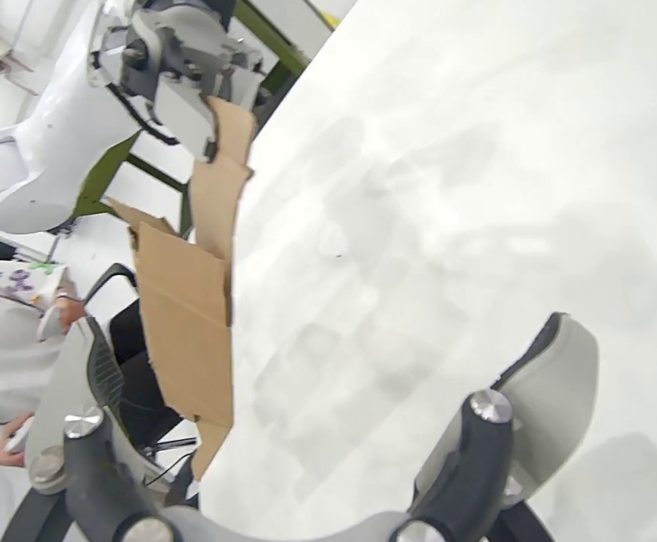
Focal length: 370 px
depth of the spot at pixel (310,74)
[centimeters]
approximately 58.4 cm
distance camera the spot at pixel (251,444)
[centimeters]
approximately 37.5 cm
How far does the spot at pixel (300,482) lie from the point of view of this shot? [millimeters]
approximately 307 mm
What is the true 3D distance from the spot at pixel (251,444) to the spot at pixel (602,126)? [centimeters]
approximately 39.9 cm
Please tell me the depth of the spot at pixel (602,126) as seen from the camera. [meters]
approximately 0.236 m
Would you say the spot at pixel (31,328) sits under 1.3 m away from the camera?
yes
